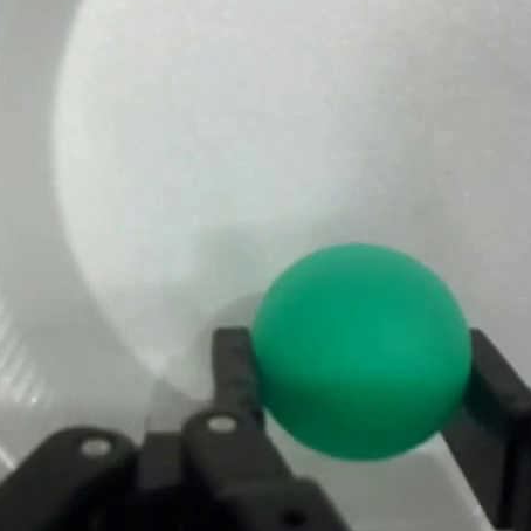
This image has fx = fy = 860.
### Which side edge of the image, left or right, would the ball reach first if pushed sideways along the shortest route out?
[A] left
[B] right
B

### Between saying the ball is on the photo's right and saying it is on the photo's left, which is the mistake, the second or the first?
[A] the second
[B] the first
A

